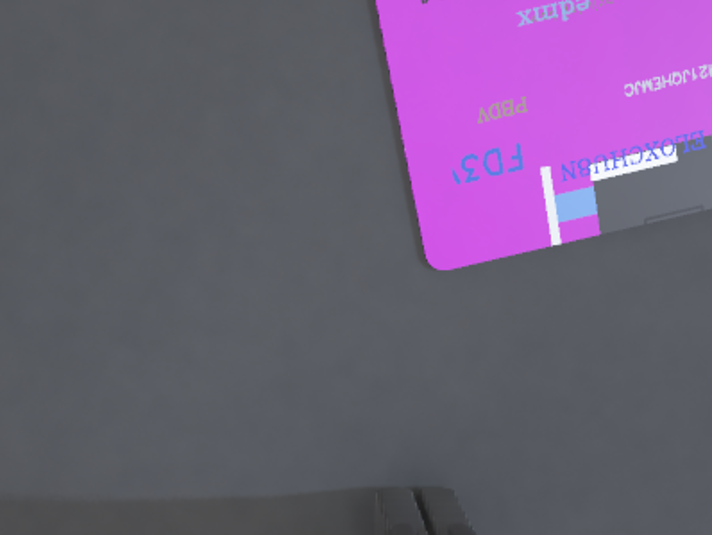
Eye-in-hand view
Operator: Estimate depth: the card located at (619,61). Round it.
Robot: 12cm
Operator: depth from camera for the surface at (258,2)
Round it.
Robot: 11cm
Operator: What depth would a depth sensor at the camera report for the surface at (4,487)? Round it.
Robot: 12cm
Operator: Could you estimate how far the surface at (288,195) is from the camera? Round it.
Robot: 12cm
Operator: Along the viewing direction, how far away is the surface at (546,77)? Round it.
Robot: 12cm
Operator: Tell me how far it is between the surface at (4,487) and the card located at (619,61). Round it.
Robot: 12cm
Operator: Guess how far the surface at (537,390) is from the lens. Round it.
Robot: 12cm
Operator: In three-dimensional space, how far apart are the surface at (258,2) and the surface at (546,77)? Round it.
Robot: 5cm
